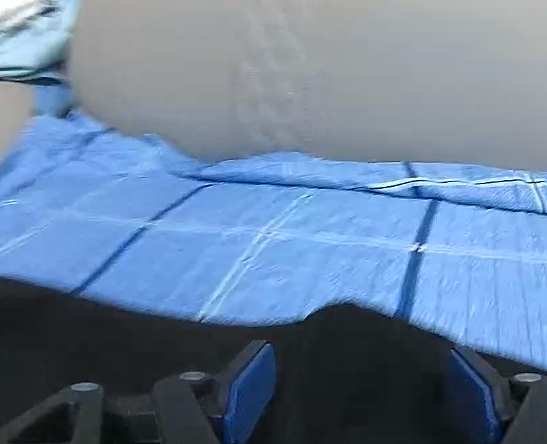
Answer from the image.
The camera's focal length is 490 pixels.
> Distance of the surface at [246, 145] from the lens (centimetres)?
52
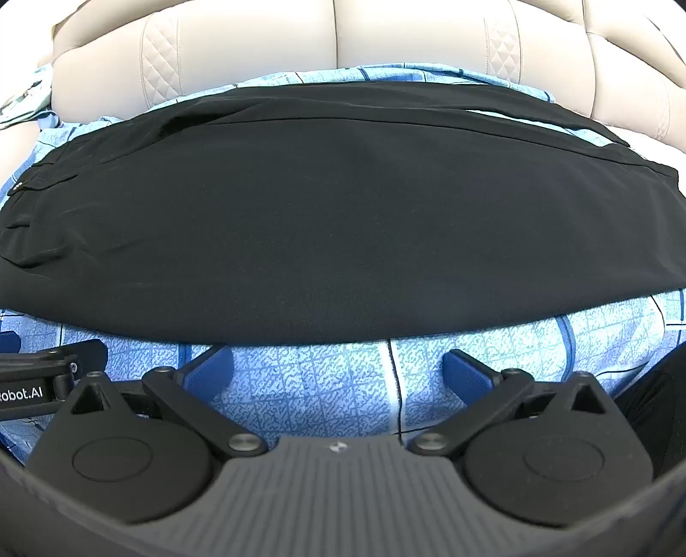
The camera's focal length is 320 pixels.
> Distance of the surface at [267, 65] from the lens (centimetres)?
48
